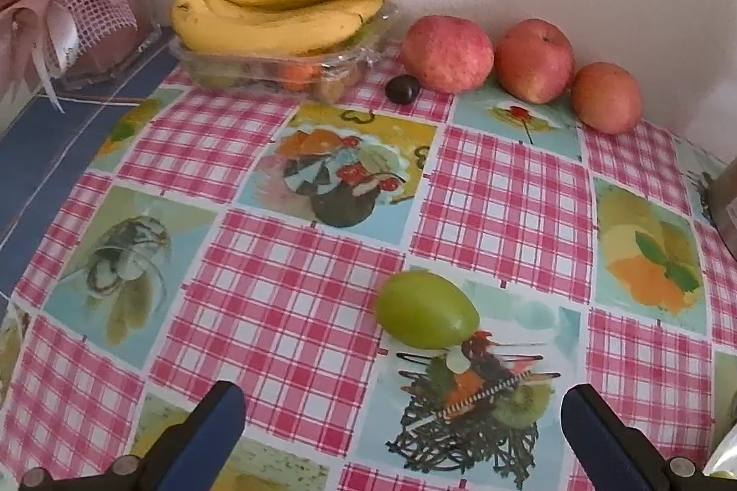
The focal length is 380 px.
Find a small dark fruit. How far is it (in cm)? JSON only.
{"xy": [405, 86], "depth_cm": 28.0}
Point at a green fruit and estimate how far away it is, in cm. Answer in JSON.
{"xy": [419, 305], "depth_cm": 18.1}
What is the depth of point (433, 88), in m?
0.30
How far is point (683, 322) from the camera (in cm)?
22.4
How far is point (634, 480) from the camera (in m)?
0.06
